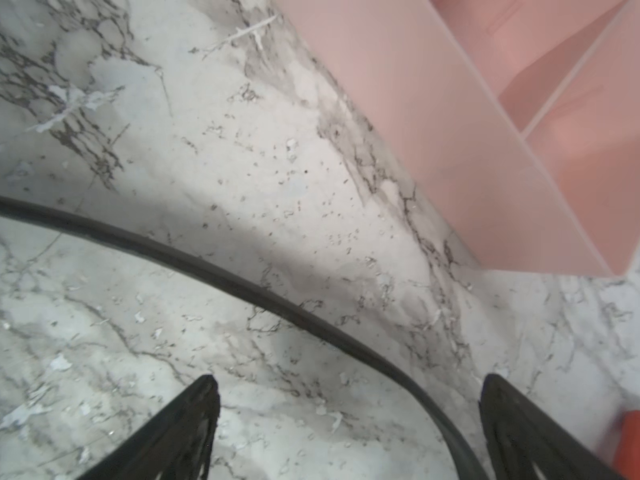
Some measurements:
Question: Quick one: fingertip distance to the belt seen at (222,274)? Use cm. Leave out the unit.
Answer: 7.7

